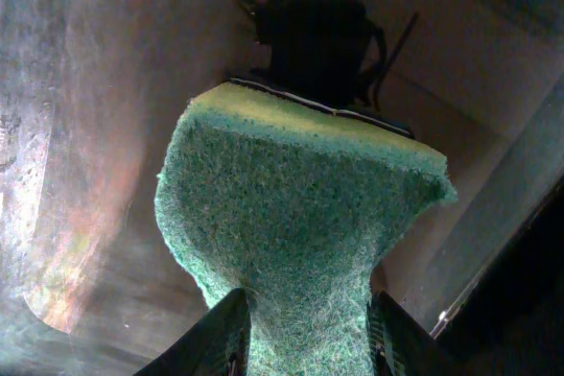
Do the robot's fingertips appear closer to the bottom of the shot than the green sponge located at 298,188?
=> Yes
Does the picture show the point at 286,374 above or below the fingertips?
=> Below
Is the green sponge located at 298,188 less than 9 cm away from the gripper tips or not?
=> Yes
